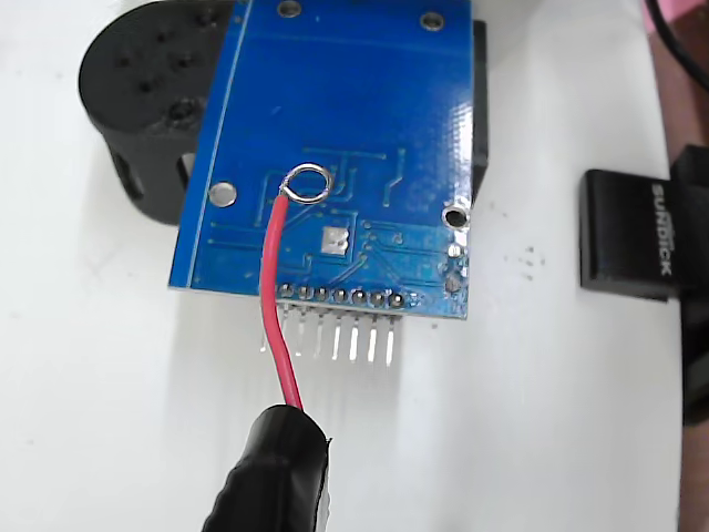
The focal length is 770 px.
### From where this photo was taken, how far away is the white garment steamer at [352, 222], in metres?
not in view

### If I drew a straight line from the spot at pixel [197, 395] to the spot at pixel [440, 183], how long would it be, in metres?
0.128

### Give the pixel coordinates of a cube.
not in this picture

